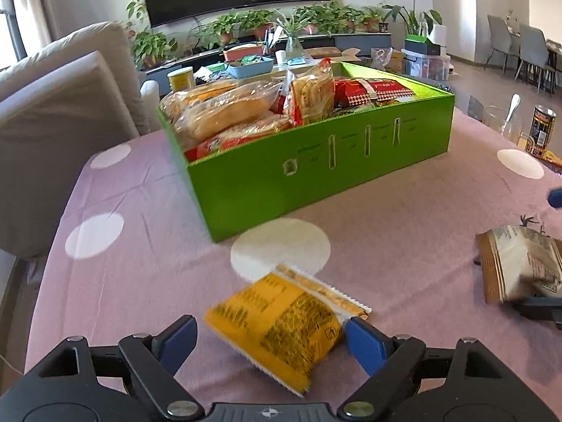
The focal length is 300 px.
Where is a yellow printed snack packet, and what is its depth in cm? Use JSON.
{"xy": [278, 323], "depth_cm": 14.6}
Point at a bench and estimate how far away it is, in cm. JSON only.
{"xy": [149, 263], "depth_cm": 22.7}
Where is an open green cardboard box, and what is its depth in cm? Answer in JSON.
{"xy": [310, 162], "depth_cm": 22.3}
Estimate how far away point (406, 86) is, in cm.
29.1
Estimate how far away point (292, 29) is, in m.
1.065
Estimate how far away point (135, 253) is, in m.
0.238
